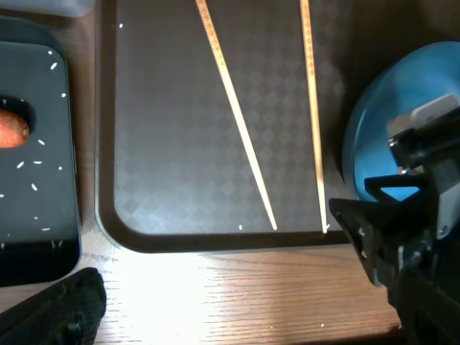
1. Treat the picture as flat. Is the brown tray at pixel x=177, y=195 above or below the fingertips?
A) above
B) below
A
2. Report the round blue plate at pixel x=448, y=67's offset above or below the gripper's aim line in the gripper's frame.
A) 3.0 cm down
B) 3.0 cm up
B
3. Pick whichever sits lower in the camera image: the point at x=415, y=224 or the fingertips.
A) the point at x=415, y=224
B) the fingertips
B
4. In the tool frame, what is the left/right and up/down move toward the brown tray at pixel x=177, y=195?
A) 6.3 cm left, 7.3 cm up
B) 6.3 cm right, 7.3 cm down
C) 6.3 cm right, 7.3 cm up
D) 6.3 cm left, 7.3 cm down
D
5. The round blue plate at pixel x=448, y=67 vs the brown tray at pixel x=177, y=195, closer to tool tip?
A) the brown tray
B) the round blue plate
A
